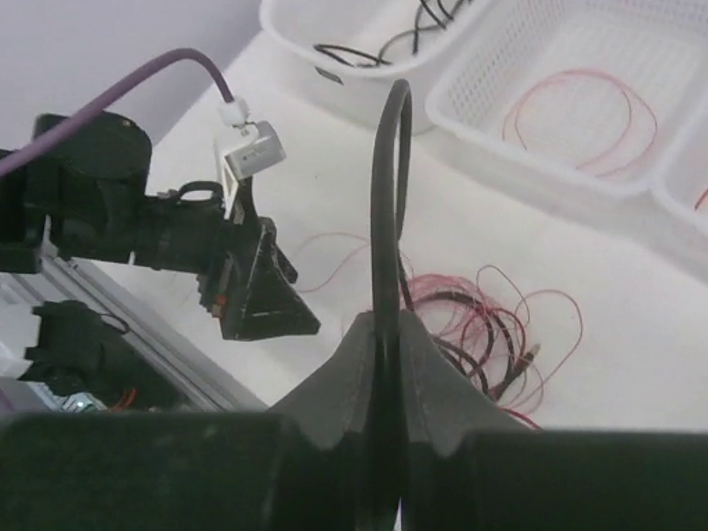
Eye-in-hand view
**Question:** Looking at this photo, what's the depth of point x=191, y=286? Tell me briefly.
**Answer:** In this image, the depth of point x=191, y=286 is roughly 28.7 inches.

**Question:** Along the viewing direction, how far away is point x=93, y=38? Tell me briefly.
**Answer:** Relative to the camera, point x=93, y=38 sits at a depth of 31.1 inches.

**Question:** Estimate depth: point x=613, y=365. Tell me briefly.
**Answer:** From the lens, point x=613, y=365 is about 20.6 inches away.

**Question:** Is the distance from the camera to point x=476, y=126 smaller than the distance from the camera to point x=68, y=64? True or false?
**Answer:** true

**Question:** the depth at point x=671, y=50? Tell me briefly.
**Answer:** Measured from the camera, point x=671, y=50 is 25.8 inches away.

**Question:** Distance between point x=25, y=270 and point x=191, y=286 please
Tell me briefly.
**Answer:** As the crow flies, point x=25, y=270 to point x=191, y=286 is 13.3 inches.

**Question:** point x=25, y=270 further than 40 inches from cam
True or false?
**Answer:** false

